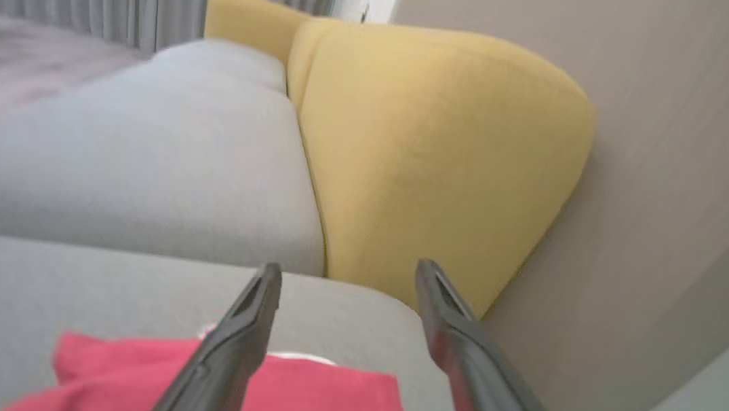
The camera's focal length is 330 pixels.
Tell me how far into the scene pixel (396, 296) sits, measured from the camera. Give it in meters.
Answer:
0.520 m.
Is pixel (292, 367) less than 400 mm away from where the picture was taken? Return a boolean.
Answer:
true
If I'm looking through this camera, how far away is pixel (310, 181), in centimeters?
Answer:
74.1 cm, roughly.
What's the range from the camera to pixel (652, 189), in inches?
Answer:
The depth is 17.7 in.
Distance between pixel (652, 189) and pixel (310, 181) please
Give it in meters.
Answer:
About 0.575 m.
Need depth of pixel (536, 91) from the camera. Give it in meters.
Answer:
Pixel (536, 91) sits about 0.441 m away.
